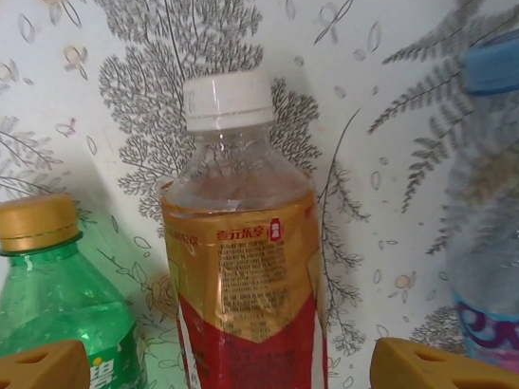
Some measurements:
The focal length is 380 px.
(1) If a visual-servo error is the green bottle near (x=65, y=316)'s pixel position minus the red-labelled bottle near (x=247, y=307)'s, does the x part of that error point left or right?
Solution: left
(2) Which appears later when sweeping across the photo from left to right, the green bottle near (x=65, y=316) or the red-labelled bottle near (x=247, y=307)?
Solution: the red-labelled bottle
